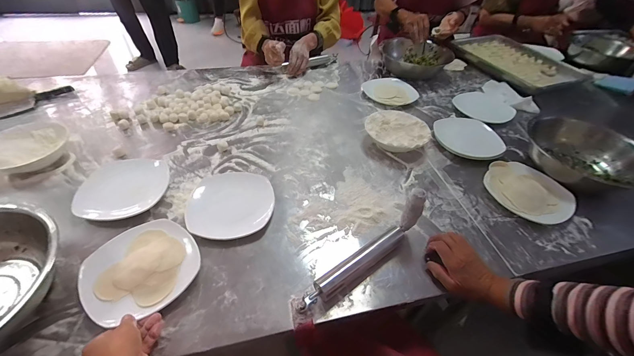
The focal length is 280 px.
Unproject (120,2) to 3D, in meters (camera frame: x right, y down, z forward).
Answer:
(-1.492, -1.339, 2.166)

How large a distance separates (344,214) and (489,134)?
57.3 cm

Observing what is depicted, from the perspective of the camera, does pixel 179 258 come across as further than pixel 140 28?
No

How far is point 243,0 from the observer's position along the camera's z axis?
1.110 m

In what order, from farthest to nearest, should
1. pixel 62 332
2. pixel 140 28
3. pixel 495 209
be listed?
pixel 140 28 > pixel 495 209 > pixel 62 332

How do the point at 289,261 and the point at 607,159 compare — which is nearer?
the point at 289,261

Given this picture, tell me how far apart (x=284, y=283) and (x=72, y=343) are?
0.327 meters

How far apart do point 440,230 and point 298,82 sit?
727mm

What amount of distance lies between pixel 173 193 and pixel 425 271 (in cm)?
56.2

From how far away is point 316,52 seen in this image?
3.925 ft

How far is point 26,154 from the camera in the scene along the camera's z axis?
0.663 meters

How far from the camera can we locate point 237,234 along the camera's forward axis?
0.573m

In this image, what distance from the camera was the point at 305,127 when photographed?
0.873 m

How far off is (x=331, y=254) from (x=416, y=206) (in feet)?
0.616

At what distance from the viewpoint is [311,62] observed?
113.2cm

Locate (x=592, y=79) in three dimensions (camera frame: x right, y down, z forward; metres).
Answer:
(1.207, -0.430, 1.245)

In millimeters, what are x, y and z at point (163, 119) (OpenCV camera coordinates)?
(-445, -171, 828)

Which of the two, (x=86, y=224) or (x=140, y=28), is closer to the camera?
(x=86, y=224)

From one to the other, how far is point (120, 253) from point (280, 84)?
0.758 metres

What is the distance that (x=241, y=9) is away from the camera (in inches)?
44.57

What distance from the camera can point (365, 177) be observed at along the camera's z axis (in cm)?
71.9

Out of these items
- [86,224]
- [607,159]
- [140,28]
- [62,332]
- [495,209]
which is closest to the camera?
[62,332]

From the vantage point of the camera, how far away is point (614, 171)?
0.789 m
